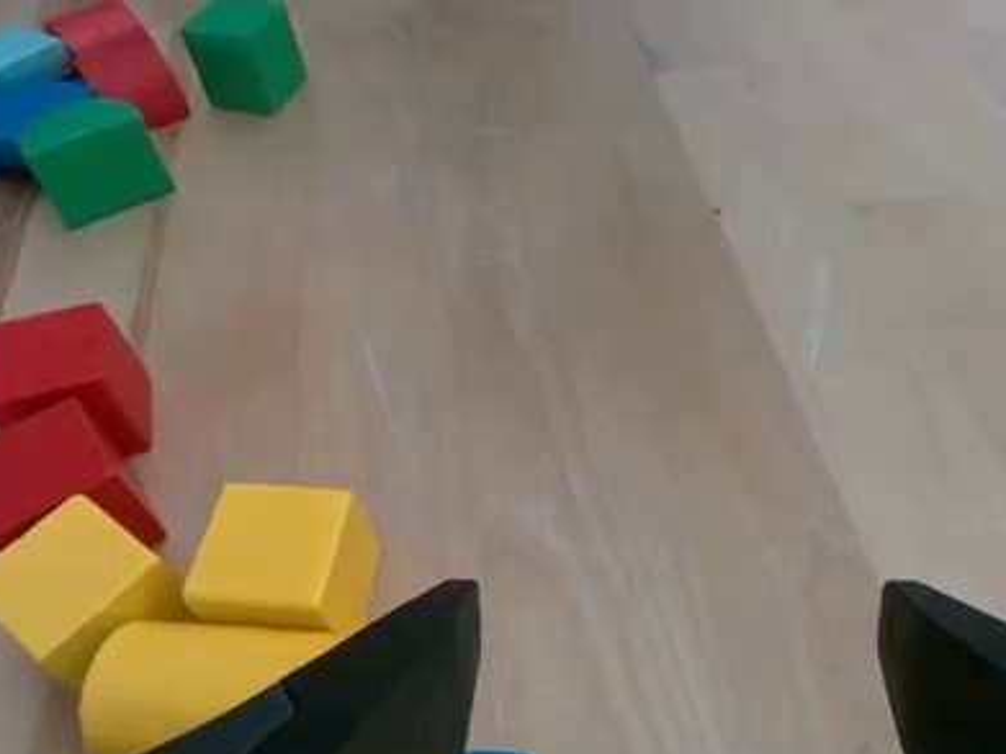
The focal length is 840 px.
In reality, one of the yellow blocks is 0.04 metres wide.
